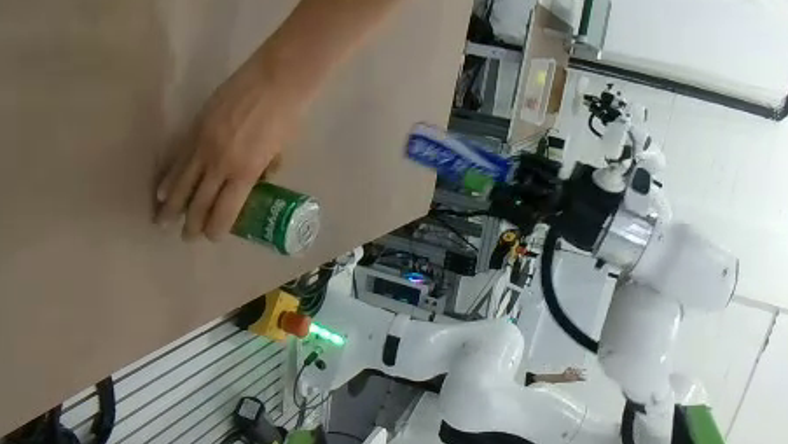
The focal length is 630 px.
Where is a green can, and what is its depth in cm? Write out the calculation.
Location: (280, 217)
Endpoints: (269, 246), (291, 191)
Span in pixels = √((291 - 269)² + (246 - 191)²) = 59 px
Actual span ≈ 5.3 cm
Depth = focal length × actual span / span in pixels = 630 × 5.3 / 59 = 56.6 cm
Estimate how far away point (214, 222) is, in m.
0.515
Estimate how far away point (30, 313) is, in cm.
38.8
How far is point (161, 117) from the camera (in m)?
0.479
